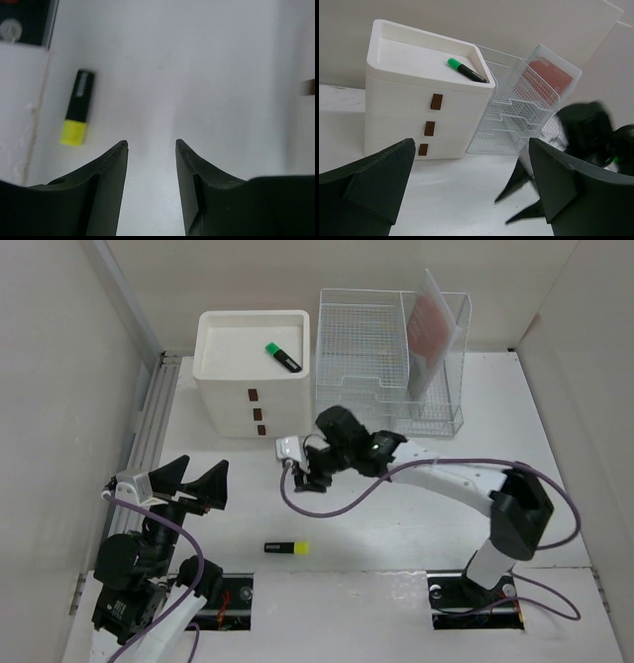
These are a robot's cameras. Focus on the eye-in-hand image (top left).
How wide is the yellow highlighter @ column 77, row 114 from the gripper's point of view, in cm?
About 2.6 cm
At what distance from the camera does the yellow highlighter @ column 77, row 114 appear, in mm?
About 261 mm
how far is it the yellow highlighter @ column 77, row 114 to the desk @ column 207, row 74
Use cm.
About 19.8 cm
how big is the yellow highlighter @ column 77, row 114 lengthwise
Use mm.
About 106 mm
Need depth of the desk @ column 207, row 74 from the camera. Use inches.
About 11.7 in
